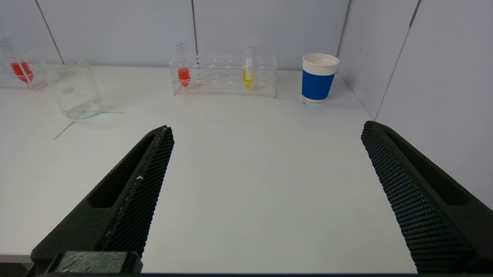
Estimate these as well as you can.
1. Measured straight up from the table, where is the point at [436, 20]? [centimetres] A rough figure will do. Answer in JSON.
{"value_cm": 20}
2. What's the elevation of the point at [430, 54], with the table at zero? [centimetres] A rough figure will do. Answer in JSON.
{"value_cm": 16}
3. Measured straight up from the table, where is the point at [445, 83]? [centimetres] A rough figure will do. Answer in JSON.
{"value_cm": 14}
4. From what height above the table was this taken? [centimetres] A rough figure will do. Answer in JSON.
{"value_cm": 27}
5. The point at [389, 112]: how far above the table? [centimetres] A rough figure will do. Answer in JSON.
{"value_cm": 4}
